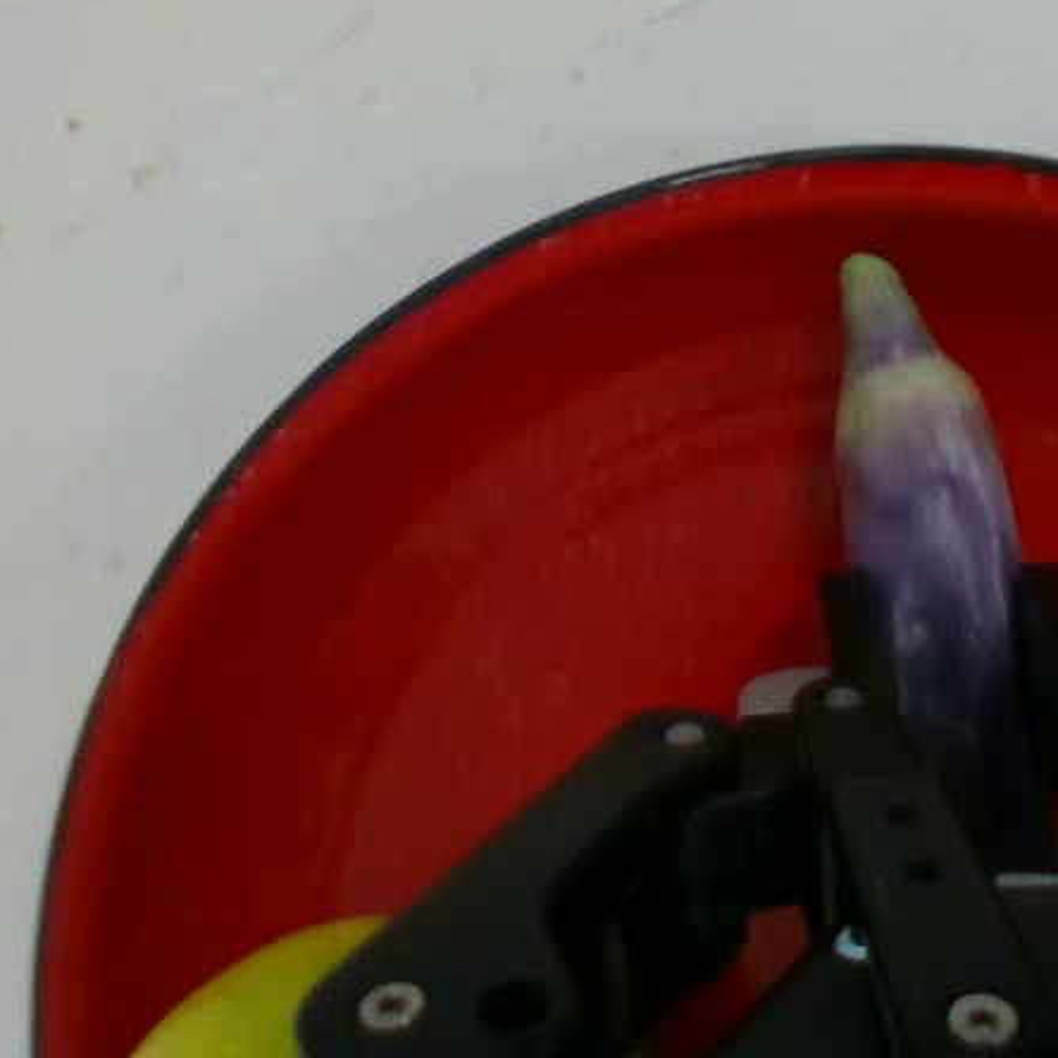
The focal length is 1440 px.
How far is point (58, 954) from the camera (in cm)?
21.8
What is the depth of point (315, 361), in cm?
27.7
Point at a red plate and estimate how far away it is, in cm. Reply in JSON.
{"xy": [539, 515], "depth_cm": 25.0}
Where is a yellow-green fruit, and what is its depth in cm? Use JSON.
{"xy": [275, 985], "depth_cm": 19.6}
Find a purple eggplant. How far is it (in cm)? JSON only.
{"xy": [932, 532], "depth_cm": 19.2}
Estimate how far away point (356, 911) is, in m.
0.24
